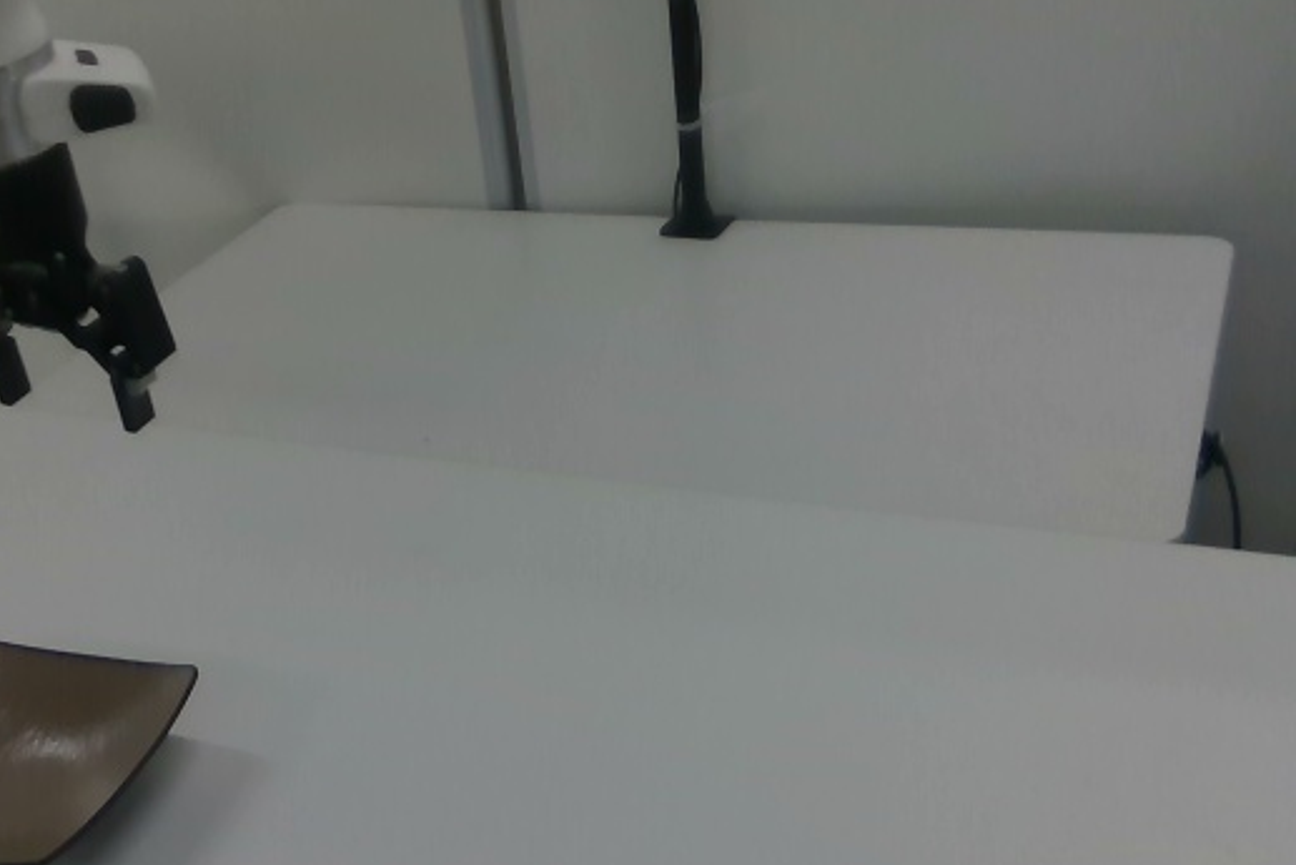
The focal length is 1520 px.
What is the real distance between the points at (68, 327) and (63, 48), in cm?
14.6
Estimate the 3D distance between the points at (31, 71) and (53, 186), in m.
0.063
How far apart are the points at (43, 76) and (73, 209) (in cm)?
7.9
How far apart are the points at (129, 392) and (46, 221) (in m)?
0.108
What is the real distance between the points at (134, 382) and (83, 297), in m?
0.055
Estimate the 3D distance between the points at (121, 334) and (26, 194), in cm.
8.8
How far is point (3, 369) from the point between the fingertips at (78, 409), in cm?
5.0
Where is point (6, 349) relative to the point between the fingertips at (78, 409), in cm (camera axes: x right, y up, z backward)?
-4.3, 3.5, 0.2
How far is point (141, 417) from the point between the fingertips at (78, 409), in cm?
5.6
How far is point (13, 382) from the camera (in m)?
0.913
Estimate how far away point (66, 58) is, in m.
0.781
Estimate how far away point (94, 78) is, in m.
0.771
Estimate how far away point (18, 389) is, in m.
0.918
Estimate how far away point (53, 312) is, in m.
0.835
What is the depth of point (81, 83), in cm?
76.9
